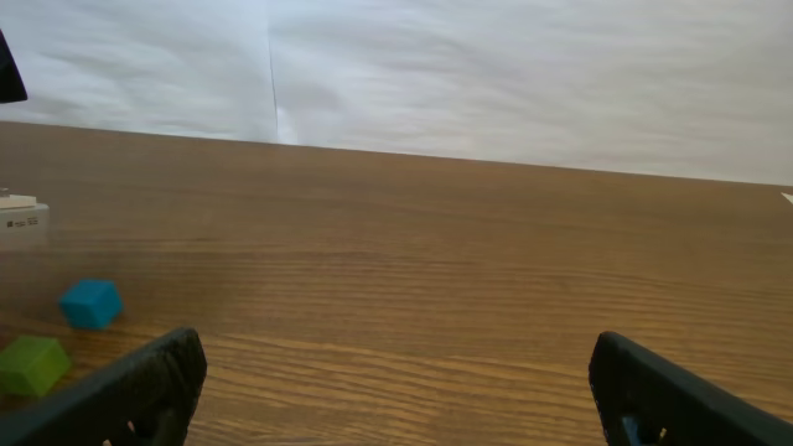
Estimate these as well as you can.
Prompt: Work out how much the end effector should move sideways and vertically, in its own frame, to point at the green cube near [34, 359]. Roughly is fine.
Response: Left: 9 inches; down: 5 inches

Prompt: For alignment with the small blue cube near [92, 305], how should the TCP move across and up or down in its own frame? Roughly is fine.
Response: Left: 9 inches; down: 5 inches

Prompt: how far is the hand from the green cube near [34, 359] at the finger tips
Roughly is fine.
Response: 11 inches

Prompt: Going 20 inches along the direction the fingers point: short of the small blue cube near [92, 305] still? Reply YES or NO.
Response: NO

